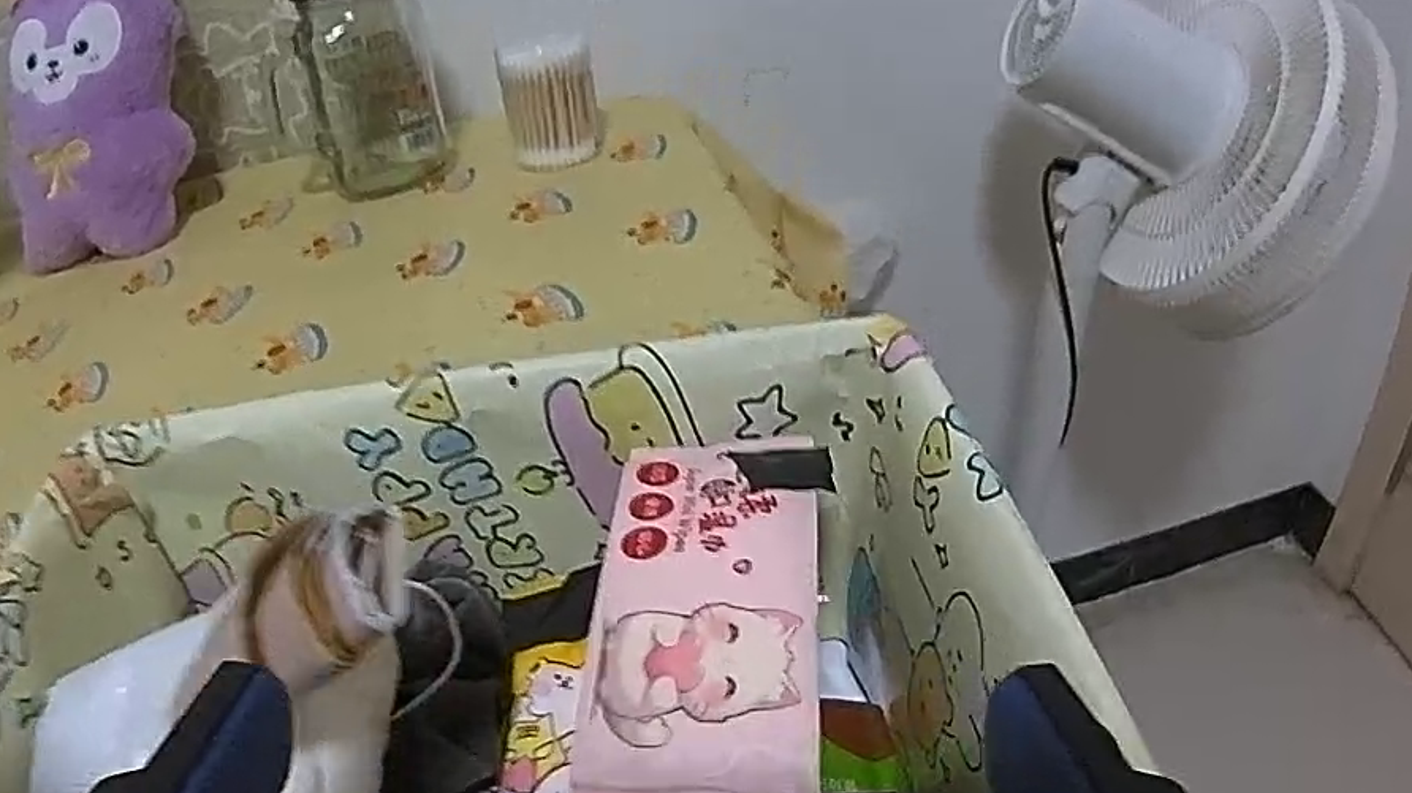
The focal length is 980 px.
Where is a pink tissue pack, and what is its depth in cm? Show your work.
Position in the image: (700, 705)
Endpoints: (589, 641), (818, 648)
Apparent size = sqrt((818 - 589)^2 + (648 - 641)^2) = 229 px
True size: about 4.0 cm
Distance = focal length * true size / apparent size = 980 * 4.0 / 229 = 17.1 cm
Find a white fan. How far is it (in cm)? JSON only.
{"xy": [1237, 119], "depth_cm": 53.5}
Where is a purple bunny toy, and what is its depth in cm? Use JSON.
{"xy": [102, 147], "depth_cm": 52.1}
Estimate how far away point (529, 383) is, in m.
0.206
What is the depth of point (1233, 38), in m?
0.549
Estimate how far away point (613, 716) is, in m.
0.157
